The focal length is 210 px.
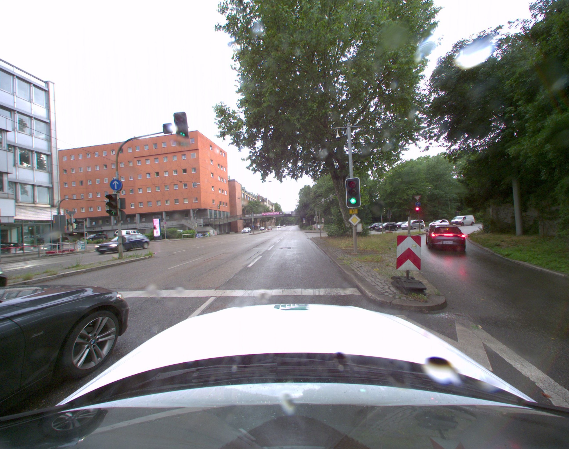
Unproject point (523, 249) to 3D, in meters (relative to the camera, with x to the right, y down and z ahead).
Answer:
(11.46, 1.27, 10.38)

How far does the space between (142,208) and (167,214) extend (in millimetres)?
6401

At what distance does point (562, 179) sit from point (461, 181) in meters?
17.2

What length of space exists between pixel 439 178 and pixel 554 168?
60.8 m

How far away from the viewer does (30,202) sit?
22162 mm

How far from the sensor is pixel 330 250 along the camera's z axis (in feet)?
37.4

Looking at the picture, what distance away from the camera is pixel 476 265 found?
7.87 meters

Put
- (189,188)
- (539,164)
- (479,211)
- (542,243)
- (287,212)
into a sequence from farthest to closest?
(287,212), (189,188), (479,211), (542,243), (539,164)

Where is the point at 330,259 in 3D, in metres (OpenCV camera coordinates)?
(1.78, 1.54, 9.07)

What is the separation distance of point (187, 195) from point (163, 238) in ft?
52.7

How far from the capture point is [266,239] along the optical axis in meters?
25.8

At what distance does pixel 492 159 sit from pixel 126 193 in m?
75.1

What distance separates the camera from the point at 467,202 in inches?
829

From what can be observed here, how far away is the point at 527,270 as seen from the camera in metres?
7.18

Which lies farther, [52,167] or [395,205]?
[395,205]

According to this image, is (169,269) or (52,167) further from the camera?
(52,167)

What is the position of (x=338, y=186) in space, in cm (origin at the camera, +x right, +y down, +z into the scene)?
(529, -386, 2271)

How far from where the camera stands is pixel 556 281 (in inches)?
236

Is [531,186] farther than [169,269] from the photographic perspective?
Yes

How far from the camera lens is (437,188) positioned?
196ft

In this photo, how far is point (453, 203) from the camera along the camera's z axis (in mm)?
64072

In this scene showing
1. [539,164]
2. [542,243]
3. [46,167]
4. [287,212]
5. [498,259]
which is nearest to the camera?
[539,164]

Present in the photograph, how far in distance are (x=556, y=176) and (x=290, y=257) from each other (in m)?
10.2
